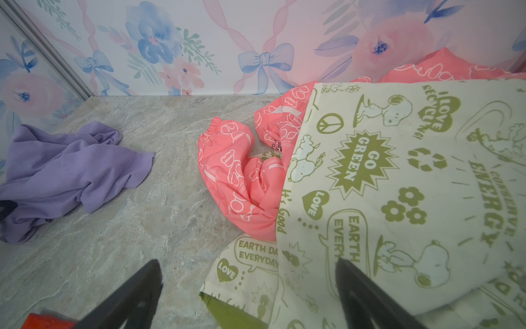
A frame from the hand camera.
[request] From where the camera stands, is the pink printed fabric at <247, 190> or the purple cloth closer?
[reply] the pink printed fabric
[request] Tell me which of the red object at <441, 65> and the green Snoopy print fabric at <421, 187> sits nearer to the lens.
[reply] the green Snoopy print fabric
